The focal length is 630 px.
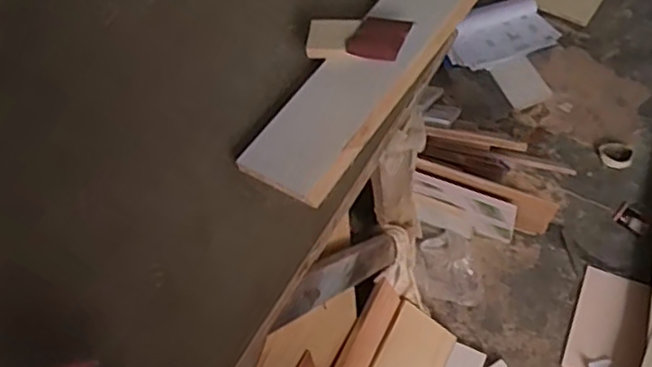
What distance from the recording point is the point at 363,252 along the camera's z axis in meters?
1.027

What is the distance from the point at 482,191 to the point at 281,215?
59.0 centimetres

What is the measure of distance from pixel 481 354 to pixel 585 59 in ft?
3.214

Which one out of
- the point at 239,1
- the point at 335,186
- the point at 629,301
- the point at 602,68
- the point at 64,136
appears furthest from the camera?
the point at 602,68

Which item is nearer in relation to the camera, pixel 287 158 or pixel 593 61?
pixel 287 158

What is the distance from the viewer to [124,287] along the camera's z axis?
2.397 ft

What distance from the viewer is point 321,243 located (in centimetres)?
74.3

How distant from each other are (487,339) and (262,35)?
0.873 metres

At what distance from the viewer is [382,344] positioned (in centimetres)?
134.9

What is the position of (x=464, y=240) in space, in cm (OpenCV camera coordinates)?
(35.6, 14.6, 157.7)

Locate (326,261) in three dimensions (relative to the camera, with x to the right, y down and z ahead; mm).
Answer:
(3, 111, 881)

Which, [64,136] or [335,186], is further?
[64,136]

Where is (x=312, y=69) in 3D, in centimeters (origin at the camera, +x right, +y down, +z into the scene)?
(-1.6, -15.4, 87.6)

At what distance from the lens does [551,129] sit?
1.719m

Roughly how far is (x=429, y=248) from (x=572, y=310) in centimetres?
37.6

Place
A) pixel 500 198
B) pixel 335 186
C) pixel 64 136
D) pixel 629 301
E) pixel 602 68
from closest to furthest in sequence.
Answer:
pixel 335 186 < pixel 64 136 < pixel 500 198 < pixel 629 301 < pixel 602 68

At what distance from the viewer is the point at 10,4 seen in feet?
3.274

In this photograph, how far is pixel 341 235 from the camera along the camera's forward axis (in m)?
0.989

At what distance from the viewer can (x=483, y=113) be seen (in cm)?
178.8

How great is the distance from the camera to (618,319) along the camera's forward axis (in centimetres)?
138.7

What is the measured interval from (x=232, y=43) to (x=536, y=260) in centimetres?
95.8

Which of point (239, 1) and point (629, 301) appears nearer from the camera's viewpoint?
point (239, 1)

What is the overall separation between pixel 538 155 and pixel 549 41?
40.9 cm
